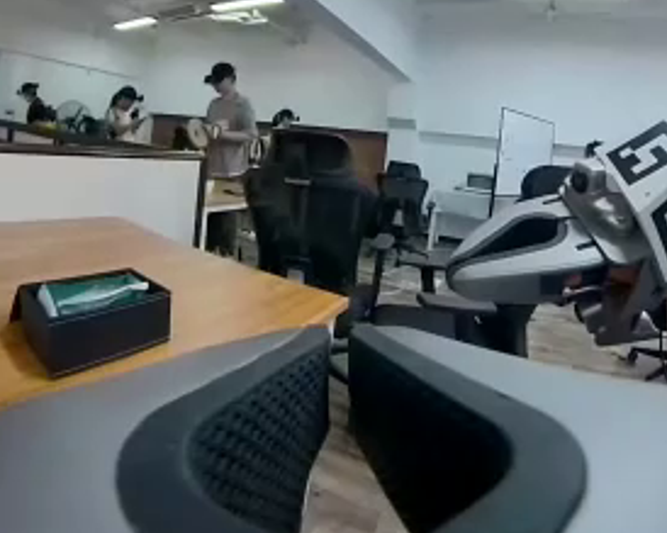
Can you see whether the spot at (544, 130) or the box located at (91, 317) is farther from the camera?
the spot at (544, 130)

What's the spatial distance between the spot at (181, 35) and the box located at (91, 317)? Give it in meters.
6.52 metres

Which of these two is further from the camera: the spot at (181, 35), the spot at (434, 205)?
the spot at (181, 35)

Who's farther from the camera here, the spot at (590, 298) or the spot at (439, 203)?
the spot at (439, 203)

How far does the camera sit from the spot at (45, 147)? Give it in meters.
1.02 metres

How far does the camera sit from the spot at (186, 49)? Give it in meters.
5.19 metres

